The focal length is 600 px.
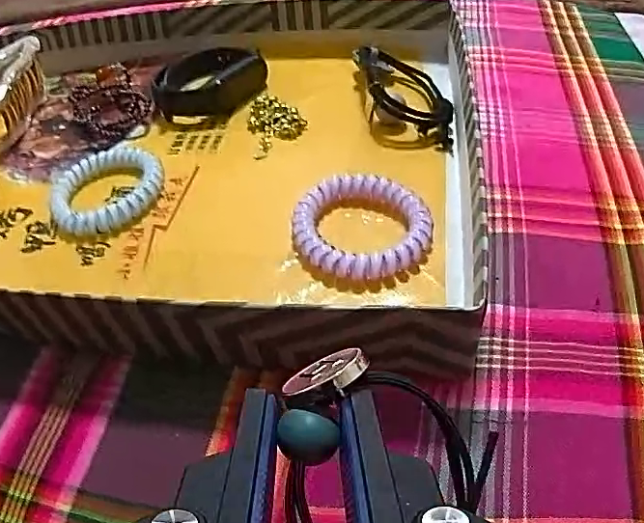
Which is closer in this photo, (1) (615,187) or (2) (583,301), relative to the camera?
(2) (583,301)

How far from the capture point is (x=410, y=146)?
0.268 m

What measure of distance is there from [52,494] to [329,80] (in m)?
0.247

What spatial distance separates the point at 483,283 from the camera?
162 mm

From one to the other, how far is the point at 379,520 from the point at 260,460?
0.078 feet

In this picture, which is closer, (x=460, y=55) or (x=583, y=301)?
(x=583, y=301)

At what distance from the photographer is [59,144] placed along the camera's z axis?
29.5 centimetres

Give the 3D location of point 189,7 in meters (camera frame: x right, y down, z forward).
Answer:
(-0.081, -0.158, 0.338)

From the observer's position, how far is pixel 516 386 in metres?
0.179

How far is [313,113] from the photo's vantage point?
29.2 centimetres

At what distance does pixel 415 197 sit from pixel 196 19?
204 millimetres

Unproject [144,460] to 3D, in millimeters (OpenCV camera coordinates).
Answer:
(-54, 61, 170)

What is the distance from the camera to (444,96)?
300mm

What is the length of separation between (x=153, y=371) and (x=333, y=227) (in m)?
0.089

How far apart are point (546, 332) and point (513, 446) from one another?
0.150ft

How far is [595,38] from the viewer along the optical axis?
1.146 feet

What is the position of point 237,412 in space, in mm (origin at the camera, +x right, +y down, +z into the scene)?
(-26, 47, 181)

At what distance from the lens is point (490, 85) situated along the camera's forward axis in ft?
1.013

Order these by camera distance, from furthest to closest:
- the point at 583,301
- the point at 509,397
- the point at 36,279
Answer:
the point at 36,279 > the point at 583,301 > the point at 509,397

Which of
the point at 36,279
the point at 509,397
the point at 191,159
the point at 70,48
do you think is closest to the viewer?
the point at 509,397

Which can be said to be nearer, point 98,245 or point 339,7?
point 98,245

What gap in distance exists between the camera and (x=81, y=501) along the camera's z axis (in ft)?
0.526

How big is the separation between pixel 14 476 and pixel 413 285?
153 millimetres
